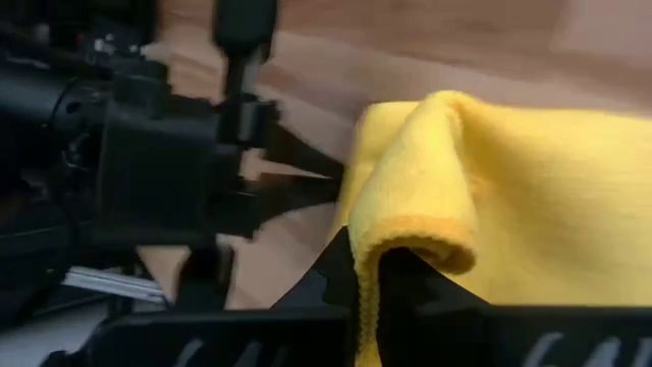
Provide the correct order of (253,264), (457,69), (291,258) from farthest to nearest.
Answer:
(253,264) → (291,258) → (457,69)

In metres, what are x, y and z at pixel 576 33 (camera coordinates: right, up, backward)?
(0.096, 0.060, -0.129)

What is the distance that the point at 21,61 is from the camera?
0.448 feet

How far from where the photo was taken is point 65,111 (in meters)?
0.139

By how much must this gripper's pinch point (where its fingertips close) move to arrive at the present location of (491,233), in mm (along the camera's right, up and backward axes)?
(61, -3, -38)

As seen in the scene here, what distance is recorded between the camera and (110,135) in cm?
13.1

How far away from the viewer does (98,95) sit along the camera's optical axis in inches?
5.40

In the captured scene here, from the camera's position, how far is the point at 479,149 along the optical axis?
0.468 ft

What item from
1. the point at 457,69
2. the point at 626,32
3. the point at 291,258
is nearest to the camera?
the point at 626,32

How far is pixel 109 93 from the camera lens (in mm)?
137

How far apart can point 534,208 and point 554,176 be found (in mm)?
15

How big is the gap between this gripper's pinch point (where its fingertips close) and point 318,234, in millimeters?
127

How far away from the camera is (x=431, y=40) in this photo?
169 mm

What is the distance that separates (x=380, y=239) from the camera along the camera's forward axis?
83 millimetres

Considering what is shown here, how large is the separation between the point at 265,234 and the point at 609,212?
0.224 meters

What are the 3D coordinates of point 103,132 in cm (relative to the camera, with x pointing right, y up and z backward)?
(-9.7, 2.2, -13.9)

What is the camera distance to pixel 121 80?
0.425 ft

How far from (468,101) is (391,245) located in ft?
0.284

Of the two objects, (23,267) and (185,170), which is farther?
(23,267)

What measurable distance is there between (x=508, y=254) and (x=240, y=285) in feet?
0.786

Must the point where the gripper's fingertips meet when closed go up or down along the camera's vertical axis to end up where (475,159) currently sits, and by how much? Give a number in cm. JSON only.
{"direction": "up", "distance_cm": 3.0}

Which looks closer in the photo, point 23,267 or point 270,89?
point 270,89

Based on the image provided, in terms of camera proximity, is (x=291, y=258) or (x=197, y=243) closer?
(x=197, y=243)

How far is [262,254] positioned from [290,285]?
0.040 m

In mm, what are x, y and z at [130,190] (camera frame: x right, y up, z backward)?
(-84, -2, -137)

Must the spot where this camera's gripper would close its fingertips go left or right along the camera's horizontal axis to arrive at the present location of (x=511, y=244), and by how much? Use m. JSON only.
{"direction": "right", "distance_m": 0.067}

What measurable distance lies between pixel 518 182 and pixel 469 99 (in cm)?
4.0
